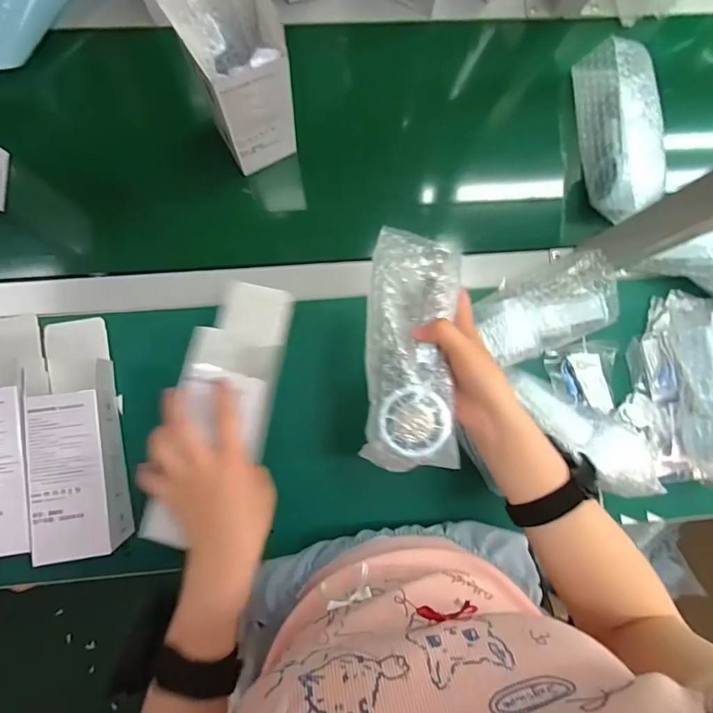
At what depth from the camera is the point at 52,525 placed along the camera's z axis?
441mm

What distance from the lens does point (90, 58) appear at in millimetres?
587

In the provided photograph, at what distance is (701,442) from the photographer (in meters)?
0.512

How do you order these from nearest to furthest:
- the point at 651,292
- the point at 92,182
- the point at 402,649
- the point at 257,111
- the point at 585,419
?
1. the point at 402,649
2. the point at 257,111
3. the point at 585,419
4. the point at 651,292
5. the point at 92,182

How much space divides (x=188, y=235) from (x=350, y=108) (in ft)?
1.111

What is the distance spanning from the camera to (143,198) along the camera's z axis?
703mm

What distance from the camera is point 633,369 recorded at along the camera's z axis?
550 millimetres

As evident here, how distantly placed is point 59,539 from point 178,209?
49.8cm

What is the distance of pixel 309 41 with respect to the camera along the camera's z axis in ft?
2.132

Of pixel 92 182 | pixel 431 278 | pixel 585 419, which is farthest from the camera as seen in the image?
pixel 92 182

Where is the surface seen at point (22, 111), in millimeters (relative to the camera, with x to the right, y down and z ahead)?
(-434, -318, 595)

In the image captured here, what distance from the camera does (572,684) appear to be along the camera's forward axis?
8.00 inches

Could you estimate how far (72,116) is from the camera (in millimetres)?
620

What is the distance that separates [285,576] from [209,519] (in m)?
0.134

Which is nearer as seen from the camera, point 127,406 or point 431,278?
point 431,278

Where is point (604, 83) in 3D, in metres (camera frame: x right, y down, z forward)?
(0.291, -0.320, 0.538)

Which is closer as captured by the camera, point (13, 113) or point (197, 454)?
point (197, 454)

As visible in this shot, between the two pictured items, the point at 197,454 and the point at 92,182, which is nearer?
the point at 197,454

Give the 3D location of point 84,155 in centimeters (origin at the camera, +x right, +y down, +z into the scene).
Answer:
(-38.7, -28.6, 65.1)

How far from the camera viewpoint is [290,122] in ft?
1.643

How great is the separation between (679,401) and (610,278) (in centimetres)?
16.6

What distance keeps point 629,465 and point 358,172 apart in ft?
2.080

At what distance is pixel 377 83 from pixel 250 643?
780mm
